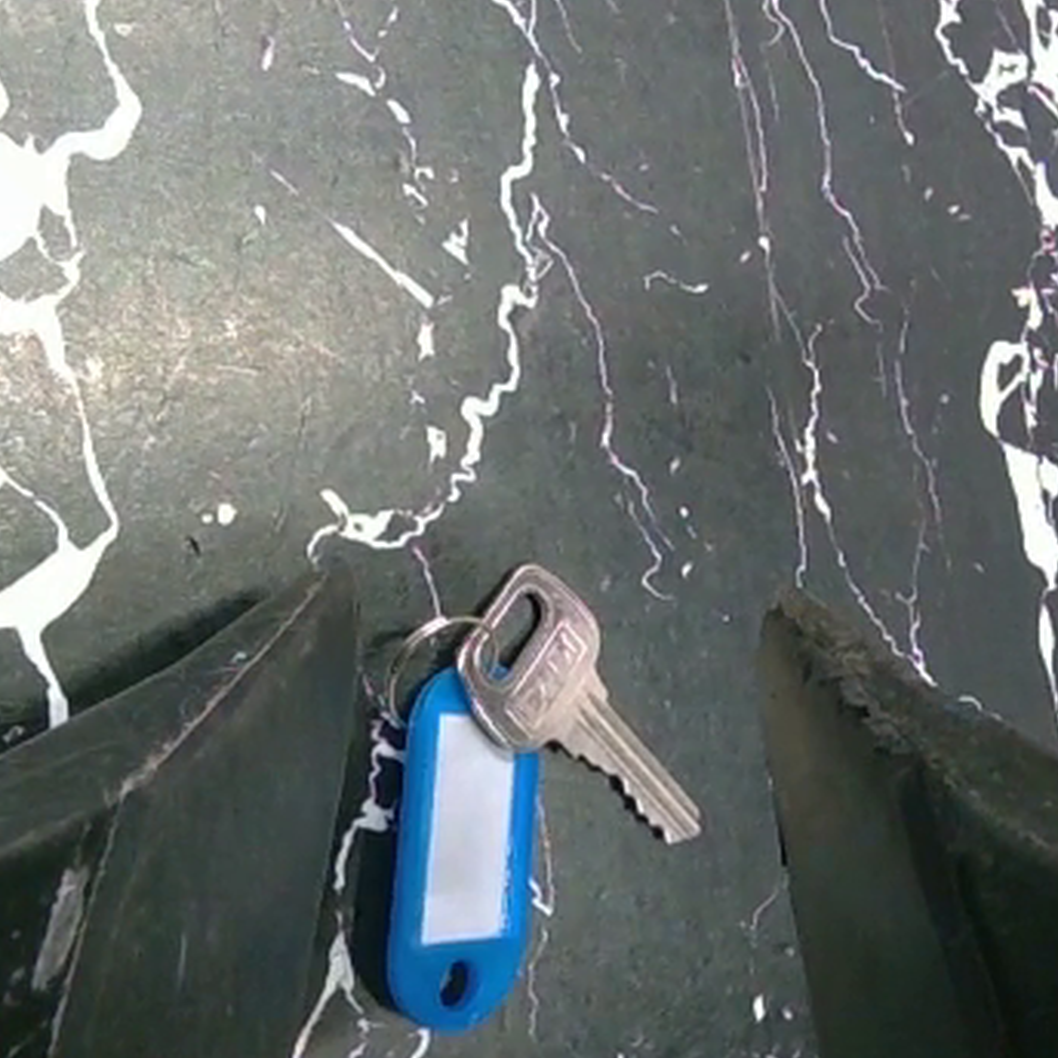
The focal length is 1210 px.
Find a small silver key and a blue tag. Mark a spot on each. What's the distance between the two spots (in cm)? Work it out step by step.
Small silver key: at (536, 705), depth ≈ 16.8 cm
Blue tag: at (469, 819), depth ≈ 16.3 cm
Difference in the image plane ≈ 1.7 cm
Depth difference = 16.8 - 16.3 = 0.5 cm
Straight-line distance = √(difference in the image plane² + depth difference²) = √(1.7² + 0.5²) = 1.8 cm
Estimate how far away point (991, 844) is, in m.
0.072
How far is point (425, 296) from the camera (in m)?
0.171
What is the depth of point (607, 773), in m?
0.180
